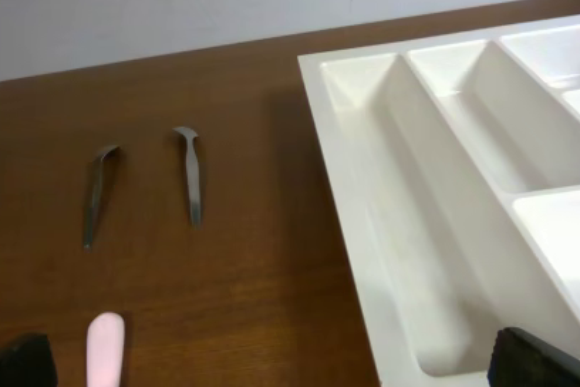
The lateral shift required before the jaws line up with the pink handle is 0.101 m left.
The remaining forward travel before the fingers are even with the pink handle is 0.138 m.
